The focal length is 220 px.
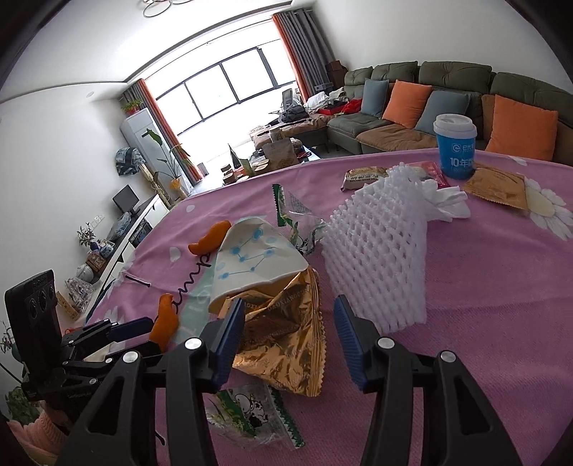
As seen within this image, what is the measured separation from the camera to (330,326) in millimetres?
138

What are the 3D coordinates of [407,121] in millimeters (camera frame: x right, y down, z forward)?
(824, -881, 1181)

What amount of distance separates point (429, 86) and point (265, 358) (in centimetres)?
165.7

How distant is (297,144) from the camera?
131.7 cm

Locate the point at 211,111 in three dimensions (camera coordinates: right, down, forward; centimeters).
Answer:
(-161.7, -285.9, 375.4)

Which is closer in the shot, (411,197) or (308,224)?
(411,197)

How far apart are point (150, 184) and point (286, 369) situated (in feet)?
10.828

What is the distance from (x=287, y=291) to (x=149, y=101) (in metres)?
3.803

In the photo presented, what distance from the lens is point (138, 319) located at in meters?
0.189

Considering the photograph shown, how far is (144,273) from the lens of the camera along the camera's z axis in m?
0.290

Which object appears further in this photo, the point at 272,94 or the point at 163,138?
the point at 272,94

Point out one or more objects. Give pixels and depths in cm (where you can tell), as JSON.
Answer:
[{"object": "crushed white paper cup", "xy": [251, 262], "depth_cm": 16.6}, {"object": "clear green-printed wrapper", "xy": [251, 416]}, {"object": "white foam net", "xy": [380, 258]}, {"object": "tissue", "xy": [444, 195], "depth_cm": 13.5}, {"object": "blue coffee cup", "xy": [455, 147], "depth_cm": 16.9}, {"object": "gold foil wrapper", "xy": [287, 341], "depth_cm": 12.5}]

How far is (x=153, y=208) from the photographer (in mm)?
2288

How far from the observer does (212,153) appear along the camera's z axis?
13.258 ft

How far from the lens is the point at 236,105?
3754mm

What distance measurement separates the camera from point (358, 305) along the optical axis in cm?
12.6

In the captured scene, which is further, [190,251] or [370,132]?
[370,132]

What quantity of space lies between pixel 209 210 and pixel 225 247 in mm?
200
